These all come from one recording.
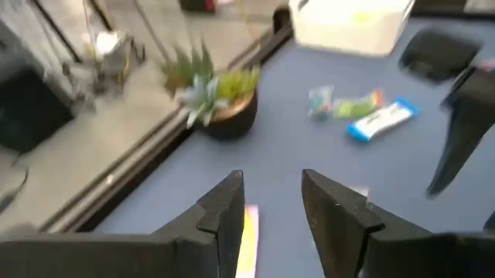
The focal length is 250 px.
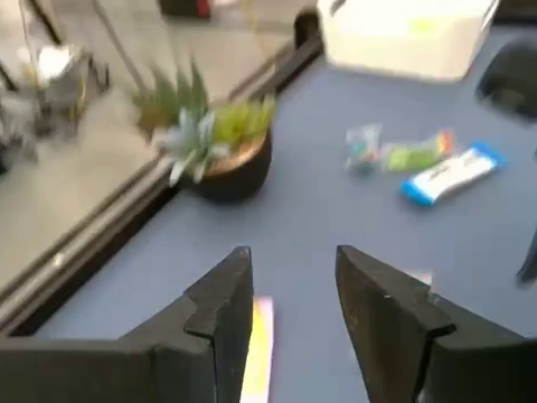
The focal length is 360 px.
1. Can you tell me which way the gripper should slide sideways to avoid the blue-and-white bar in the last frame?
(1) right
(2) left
(2)
